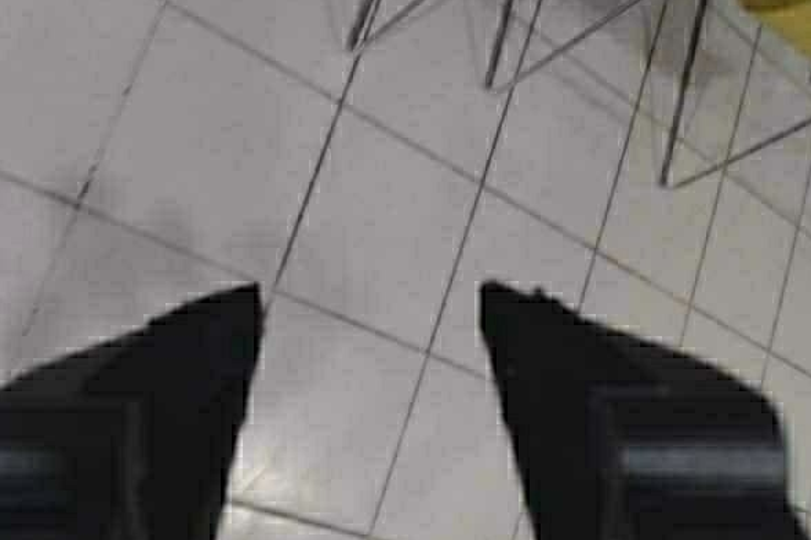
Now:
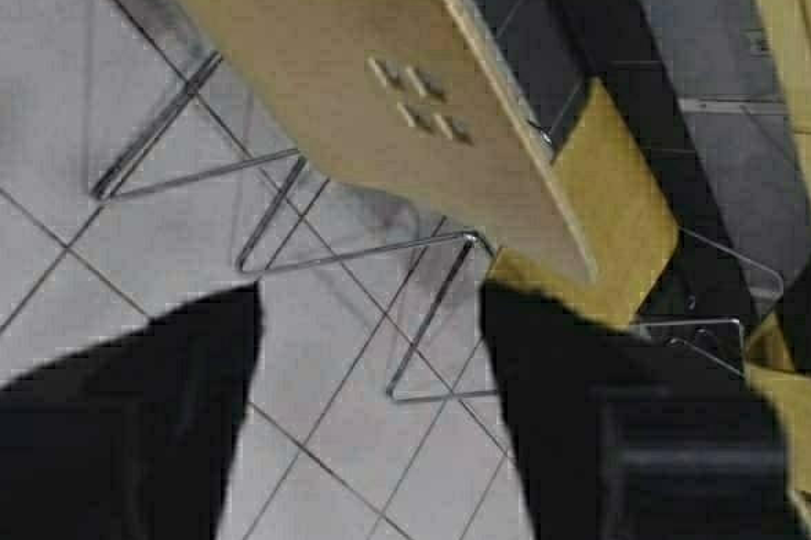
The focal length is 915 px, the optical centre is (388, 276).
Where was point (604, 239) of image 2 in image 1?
out of view
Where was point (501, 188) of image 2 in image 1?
out of view
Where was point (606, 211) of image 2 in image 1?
out of view
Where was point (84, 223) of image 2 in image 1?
[349, 75]
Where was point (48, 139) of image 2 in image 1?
[296, 8]
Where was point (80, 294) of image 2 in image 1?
[362, 142]
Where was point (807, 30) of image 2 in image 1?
out of view
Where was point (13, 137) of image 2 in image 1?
[268, 13]
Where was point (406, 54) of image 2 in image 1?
out of view
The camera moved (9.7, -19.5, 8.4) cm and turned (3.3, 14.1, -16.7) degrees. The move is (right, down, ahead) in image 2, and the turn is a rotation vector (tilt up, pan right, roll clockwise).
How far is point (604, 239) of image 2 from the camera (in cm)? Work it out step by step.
Same point in image 1: out of view, so can't triangulate
Estimated depth ≈ 129.6 cm
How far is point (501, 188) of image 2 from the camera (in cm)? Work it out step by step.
Same point in image 1: out of view, so can't triangulate
Estimated depth ≈ 60.9 cm
